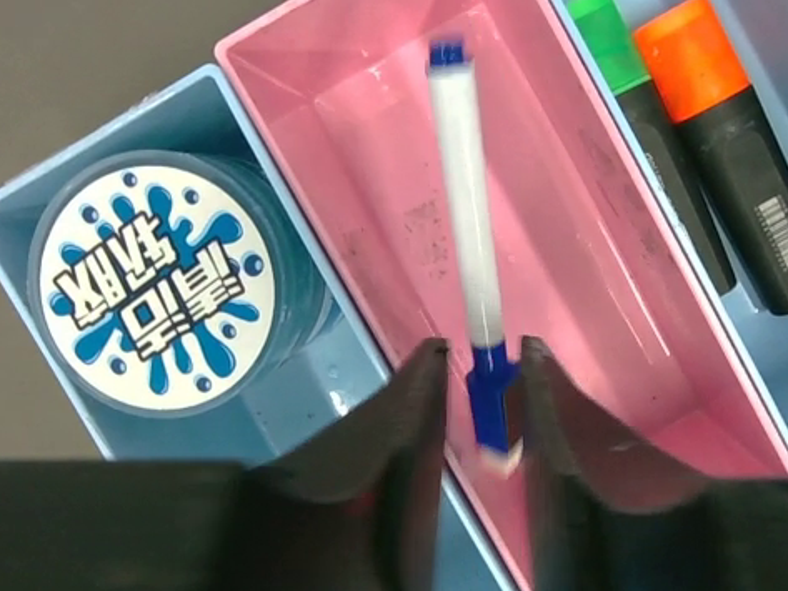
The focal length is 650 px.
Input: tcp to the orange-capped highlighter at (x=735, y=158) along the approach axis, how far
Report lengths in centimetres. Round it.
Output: Approximately 8 cm.
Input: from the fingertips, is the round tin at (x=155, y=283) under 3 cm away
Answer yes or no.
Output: No.
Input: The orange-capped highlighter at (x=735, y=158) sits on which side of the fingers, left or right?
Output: Hmm, right.
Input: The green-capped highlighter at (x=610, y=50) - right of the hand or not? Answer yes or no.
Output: Yes.
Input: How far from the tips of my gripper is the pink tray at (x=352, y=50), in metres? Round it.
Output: 0.11 m.
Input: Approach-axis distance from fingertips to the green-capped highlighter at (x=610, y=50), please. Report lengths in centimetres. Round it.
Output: Approximately 10 cm.
